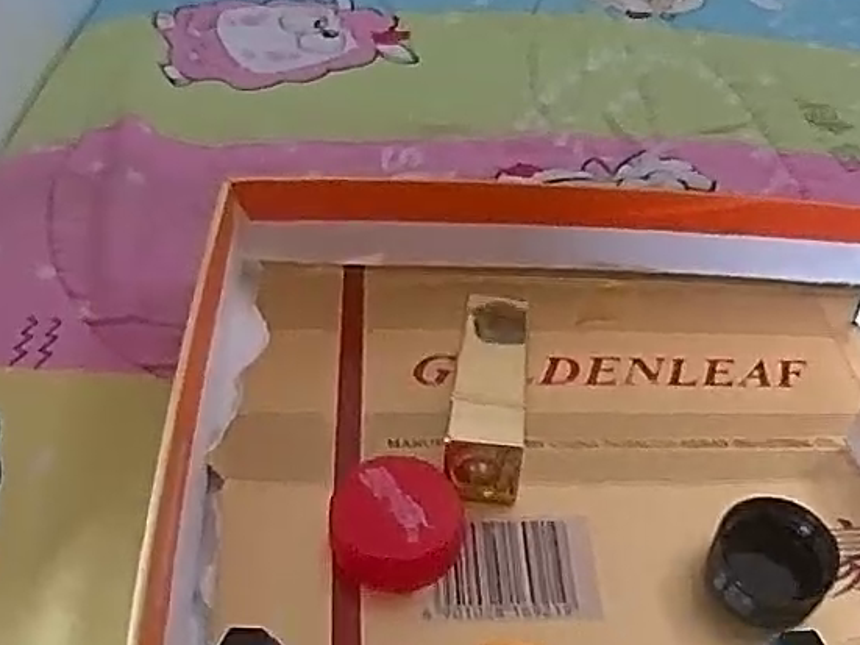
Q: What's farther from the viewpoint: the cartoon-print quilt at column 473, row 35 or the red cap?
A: the cartoon-print quilt
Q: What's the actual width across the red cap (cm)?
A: around 2.9 cm
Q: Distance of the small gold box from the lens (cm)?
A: around 21.6 cm
